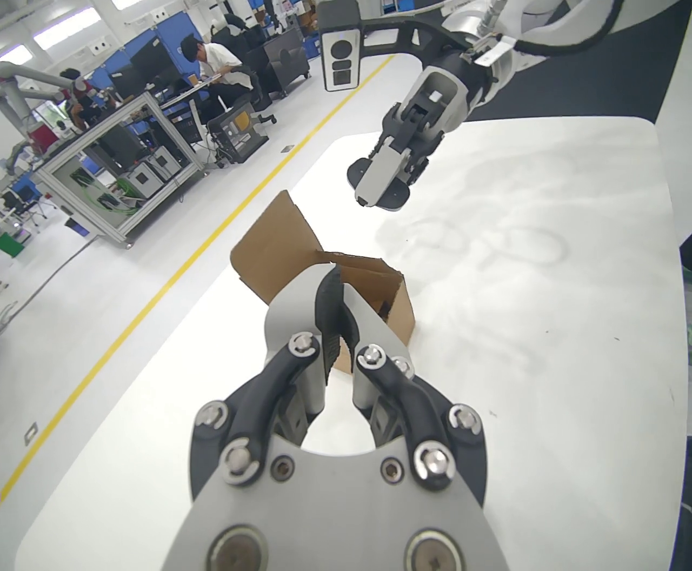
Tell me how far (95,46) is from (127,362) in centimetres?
645.9

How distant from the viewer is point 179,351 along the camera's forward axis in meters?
0.404

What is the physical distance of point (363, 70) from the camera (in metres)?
3.237

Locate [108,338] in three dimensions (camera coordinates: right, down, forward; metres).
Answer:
(-1.587, 0.340, 1.709)

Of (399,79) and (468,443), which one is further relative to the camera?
(399,79)

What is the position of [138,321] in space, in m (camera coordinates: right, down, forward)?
(-1.337, 0.221, 1.684)

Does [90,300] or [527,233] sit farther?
[90,300]

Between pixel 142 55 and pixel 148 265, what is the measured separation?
76.25 inches

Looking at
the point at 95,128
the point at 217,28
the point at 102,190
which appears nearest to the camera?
the point at 95,128

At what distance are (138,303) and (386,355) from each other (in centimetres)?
226.5

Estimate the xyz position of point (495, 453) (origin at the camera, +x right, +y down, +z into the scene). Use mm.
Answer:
(125, 130, 196)

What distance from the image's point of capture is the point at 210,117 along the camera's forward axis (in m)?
2.670

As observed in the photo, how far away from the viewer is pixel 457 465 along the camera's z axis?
0.064m

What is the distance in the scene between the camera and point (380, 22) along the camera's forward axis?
7.77 inches

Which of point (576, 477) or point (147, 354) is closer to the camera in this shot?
point (576, 477)

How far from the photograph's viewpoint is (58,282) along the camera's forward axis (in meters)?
2.743

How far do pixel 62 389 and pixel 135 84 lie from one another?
9.107 ft

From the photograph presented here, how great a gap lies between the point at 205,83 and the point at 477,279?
317.3 centimetres

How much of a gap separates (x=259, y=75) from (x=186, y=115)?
58.33 inches

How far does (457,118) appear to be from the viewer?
0.216 m

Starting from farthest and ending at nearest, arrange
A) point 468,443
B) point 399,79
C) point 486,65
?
1. point 399,79
2. point 486,65
3. point 468,443

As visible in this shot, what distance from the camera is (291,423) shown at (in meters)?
0.078

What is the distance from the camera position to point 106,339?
1703 mm
